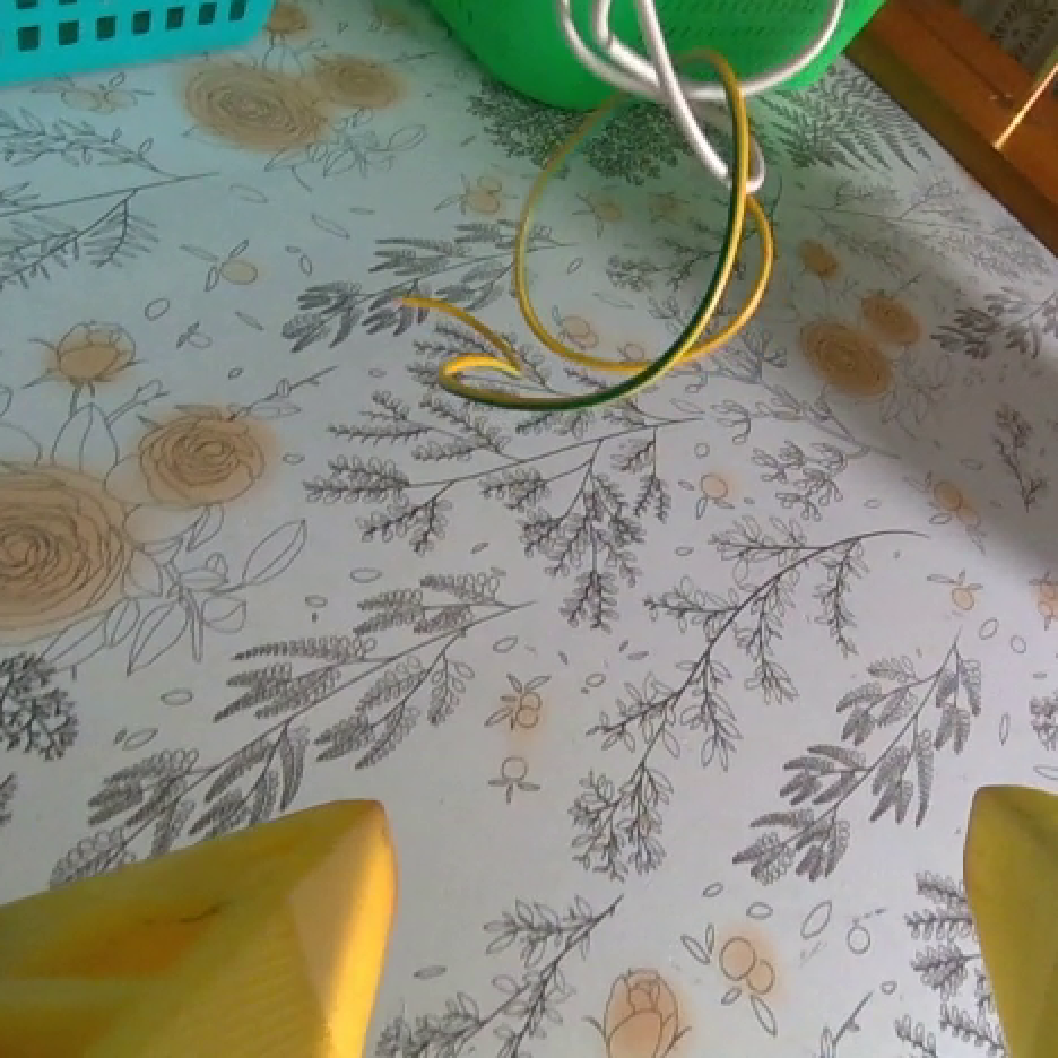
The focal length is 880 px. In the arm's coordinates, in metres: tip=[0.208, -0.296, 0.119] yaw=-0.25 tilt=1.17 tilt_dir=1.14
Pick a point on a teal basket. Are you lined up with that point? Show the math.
Teal basket: pixel (5, 28)
Going straight down, the gripper lands at: (477, 1007)
Gap right in the picture ≈ -0.159 m
Gap up in the picture ≈ 0.212 m
Picture right, in the arm's axes = (cos(yaw), sin(yaw)) = (cos(-0.25), sin(-0.25)) = (0.969, -0.247)
Picture up, in the arm's axes = (-sin(yaw), cos(yaw)) = (0.247, 0.969)
Move = gap right × picture right + gap up × picture up = -0.159 × (0.969, -0.247) + 0.212 × (0.247, 0.969) = (-0.102, 0.245) m
Target = tip + move = (0.208, -0.296) + (-0.102, 0.245) = (0.106, -0.051) m
Length of the move = √((-0.102)² + 0.245²) = 0.265 m
Lined up (within 0.02 m)? 0.265 ≥ 0.02, so no
